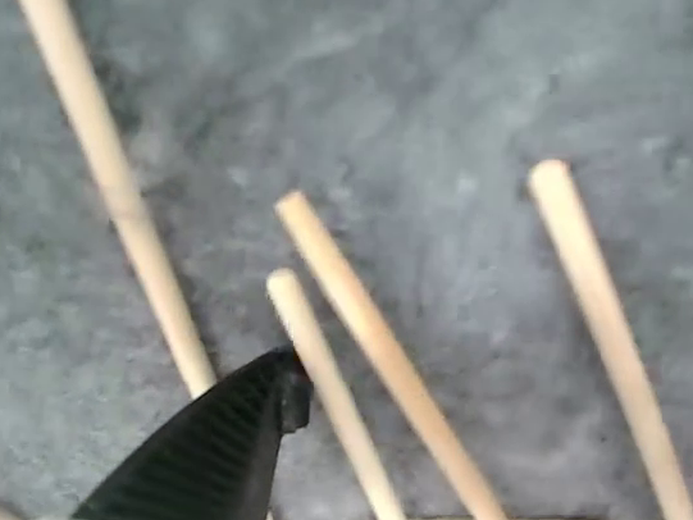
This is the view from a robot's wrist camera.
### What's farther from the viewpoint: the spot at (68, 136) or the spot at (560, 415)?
the spot at (560, 415)

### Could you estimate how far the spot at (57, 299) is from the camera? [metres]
roughly 0.114 meters

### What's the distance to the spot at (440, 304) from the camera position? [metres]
roughly 0.106 meters

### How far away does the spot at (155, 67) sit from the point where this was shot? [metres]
roughly 0.089 meters

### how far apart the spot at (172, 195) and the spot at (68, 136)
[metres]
roughly 0.018 meters

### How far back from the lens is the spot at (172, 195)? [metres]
roughly 0.100 meters

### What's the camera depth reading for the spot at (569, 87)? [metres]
roughly 0.085 meters

